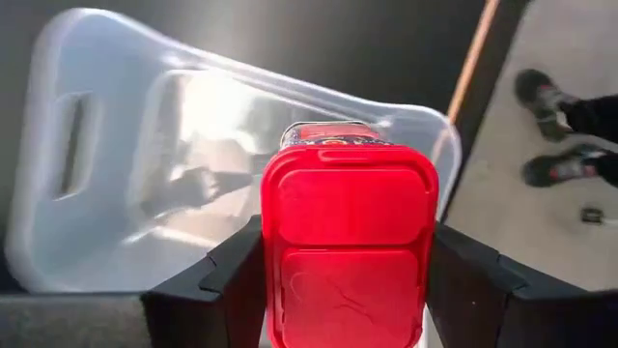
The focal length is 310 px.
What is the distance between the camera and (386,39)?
0.782 ft

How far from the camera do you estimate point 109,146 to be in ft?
0.770

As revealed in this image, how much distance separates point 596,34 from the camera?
0.964 m

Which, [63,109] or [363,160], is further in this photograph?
[63,109]

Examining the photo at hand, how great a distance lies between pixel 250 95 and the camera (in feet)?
0.761

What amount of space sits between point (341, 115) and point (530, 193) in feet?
3.454

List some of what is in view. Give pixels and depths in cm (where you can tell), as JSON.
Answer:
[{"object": "red blocky spice container", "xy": [348, 242], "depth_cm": 8.7}, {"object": "clear bin", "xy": [116, 164]}]

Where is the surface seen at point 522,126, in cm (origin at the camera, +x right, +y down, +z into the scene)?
(67.8, -17.2, 99.5)

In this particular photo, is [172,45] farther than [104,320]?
Yes

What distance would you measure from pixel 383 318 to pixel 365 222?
1.22 inches

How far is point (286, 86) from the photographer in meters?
0.234

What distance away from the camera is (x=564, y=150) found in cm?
100.9

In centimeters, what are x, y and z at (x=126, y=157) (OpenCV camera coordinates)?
(-14.1, -1.7, 23.6)

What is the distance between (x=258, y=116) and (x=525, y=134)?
1.062m

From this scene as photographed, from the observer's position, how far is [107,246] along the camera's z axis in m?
0.239

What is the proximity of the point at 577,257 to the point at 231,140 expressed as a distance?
1292mm

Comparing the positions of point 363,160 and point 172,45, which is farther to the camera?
point 172,45

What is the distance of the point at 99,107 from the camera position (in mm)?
231
